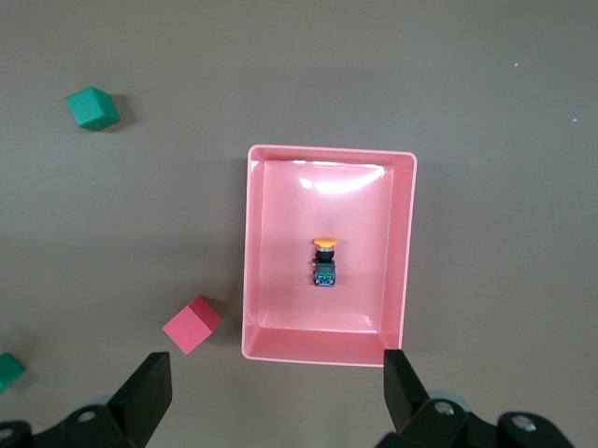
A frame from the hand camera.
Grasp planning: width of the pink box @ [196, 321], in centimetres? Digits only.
8.0

